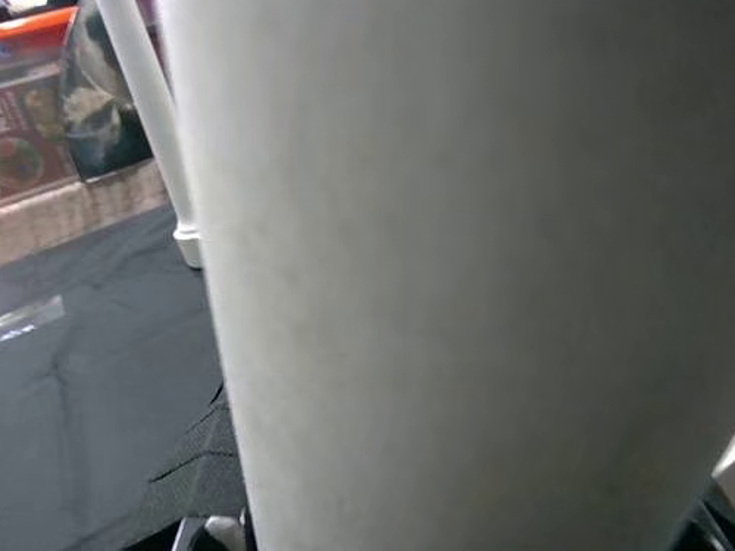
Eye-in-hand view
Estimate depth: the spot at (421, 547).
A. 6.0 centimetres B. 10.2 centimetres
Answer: A. 6.0 centimetres
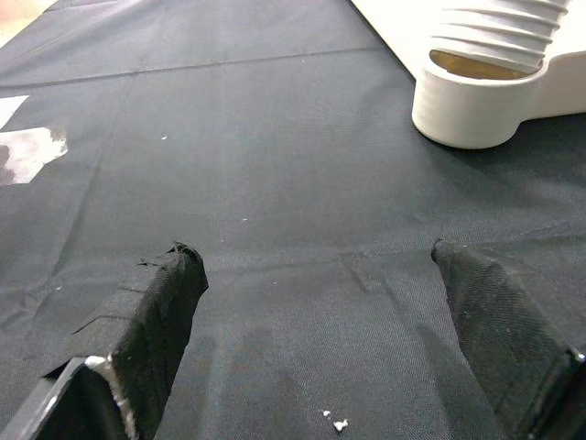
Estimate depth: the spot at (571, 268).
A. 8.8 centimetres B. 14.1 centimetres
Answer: B. 14.1 centimetres
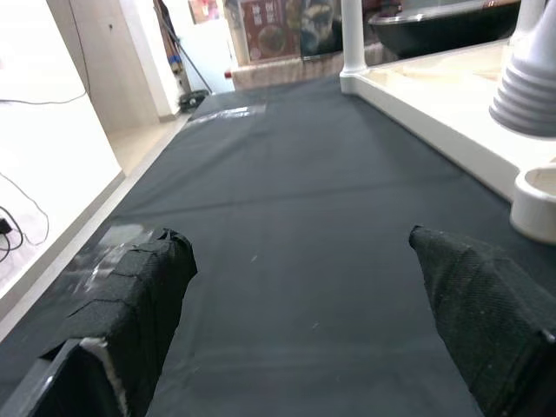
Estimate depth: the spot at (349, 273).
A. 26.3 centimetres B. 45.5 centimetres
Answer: A. 26.3 centimetres
